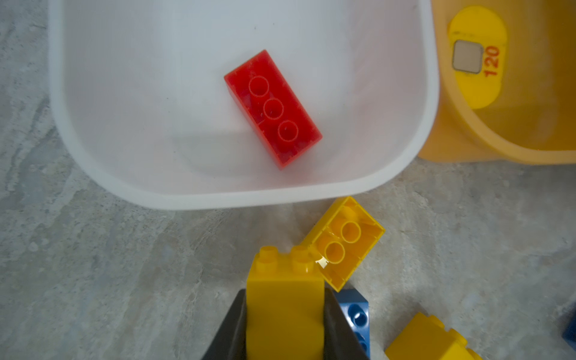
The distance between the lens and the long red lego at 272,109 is 0.131 m.
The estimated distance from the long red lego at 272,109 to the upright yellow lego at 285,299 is 0.102 m.
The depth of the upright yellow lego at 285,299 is 0.081 m.
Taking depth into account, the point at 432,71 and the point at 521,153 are 0.053 m apart.
